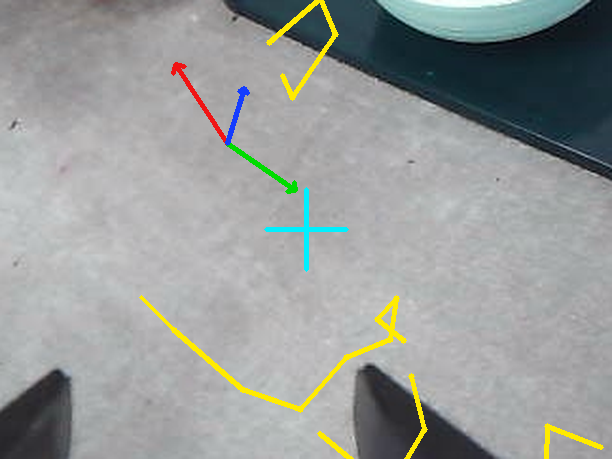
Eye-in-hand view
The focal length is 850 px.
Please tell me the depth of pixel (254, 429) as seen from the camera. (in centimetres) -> 32 centimetres
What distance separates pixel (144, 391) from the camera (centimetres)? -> 34 centimetres
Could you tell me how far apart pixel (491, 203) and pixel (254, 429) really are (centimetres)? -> 13 centimetres
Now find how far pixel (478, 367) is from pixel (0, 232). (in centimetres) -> 22 centimetres
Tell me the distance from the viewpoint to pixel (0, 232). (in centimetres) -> 38 centimetres
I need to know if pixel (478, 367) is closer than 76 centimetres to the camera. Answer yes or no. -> yes
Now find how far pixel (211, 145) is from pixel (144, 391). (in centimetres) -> 11 centimetres
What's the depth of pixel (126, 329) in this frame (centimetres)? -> 35 centimetres
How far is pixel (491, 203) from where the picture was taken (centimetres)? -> 34 centimetres
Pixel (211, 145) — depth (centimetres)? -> 38 centimetres
